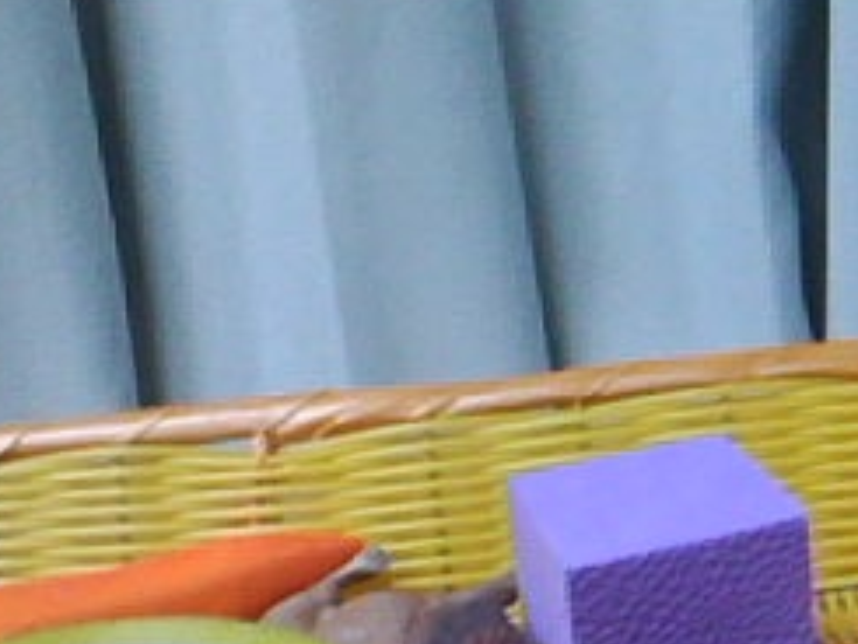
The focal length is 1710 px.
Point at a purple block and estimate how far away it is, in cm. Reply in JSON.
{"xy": [660, 554], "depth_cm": 38.1}
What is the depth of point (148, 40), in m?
0.64
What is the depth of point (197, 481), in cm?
49.4
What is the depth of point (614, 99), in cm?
63.7
